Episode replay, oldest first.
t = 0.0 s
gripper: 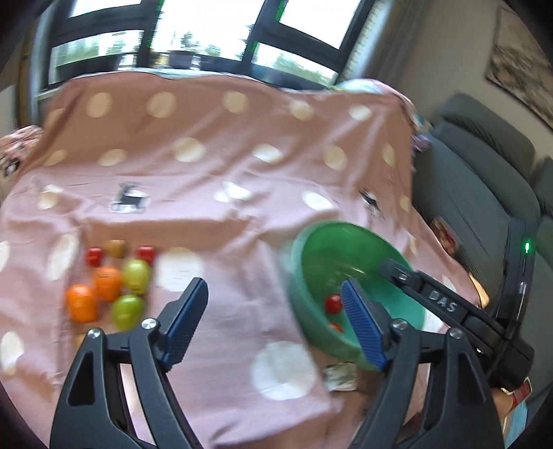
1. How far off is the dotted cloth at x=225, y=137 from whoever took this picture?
It's about 0.470 m away.
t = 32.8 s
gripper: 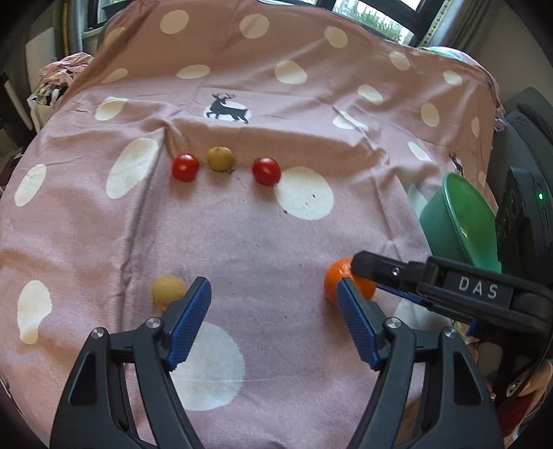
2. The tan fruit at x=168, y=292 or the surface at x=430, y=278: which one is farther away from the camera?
The tan fruit at x=168, y=292, by depth.
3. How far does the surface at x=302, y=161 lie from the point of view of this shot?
I'd say 0.234 m.
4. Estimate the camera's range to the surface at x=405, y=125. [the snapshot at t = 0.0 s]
About 0.554 m.
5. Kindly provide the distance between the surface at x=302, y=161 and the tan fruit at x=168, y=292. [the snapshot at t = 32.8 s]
Around 0.191 m.
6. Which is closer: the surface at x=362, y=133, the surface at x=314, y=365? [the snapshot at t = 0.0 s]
Should be the surface at x=314, y=365.
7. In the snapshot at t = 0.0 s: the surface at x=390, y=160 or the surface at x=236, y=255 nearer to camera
The surface at x=236, y=255 is closest.
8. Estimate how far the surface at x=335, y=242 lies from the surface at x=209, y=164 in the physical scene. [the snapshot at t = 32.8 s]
Best guess: 0.143 m.
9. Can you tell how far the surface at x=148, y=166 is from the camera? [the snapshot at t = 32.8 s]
0.153 m, roughly.
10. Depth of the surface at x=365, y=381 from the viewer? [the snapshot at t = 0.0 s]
0.196 m.
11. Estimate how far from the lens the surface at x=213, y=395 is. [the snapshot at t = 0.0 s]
0.153 m from the camera.
